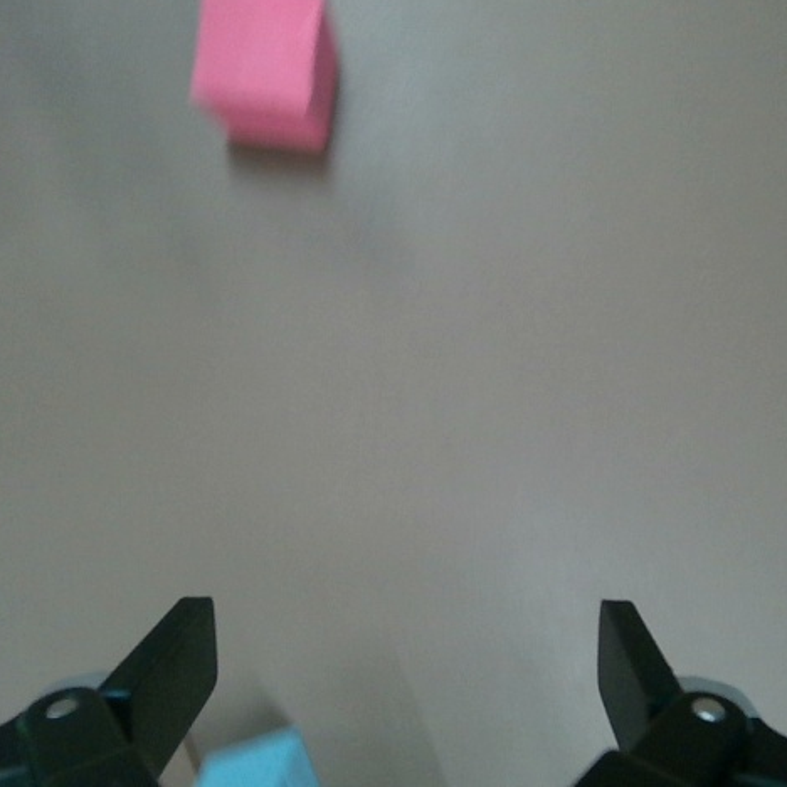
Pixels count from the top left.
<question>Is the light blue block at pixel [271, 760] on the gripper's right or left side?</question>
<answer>left</answer>
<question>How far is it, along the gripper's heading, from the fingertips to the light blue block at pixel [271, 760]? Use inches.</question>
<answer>about 8.2 inches</answer>
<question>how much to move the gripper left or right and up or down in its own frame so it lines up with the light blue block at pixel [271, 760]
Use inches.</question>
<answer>left 3.8 inches, down 7.0 inches</answer>
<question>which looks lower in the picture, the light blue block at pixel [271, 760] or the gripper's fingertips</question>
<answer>the light blue block at pixel [271, 760]</answer>
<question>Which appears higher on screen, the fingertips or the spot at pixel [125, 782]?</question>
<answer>the fingertips</answer>
